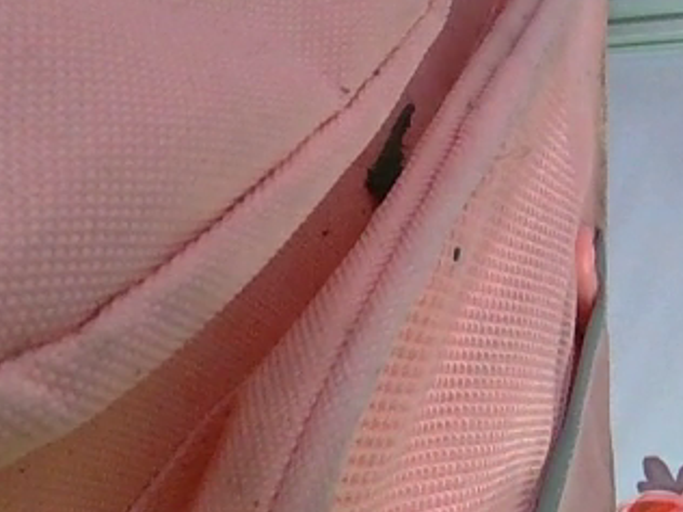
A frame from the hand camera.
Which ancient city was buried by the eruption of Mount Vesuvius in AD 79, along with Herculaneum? Pompeii
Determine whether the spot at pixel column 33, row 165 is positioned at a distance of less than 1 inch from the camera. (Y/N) N
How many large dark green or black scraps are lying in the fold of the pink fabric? There is one dark scrap in the fold.
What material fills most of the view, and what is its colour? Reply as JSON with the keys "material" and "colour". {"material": "textured fabric with mesh", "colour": "pink"}
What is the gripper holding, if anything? No gripper can be seen
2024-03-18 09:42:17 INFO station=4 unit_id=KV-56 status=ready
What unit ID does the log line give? KV-56
